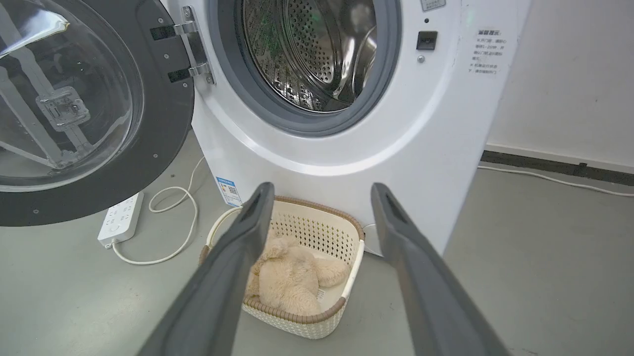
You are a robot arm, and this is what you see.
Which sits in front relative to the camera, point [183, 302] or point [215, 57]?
Point [183, 302]

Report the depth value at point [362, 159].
Approx. 44.3 centimetres

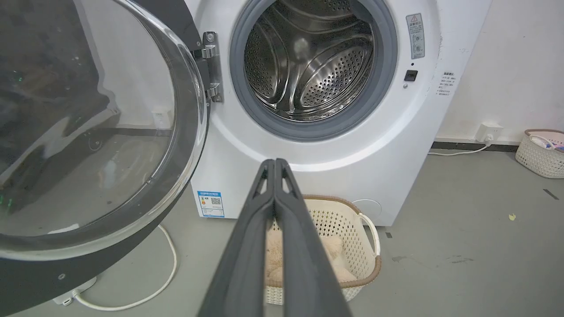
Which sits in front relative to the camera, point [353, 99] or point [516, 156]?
Point [353, 99]

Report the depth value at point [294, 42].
Approx. 74.4 centimetres

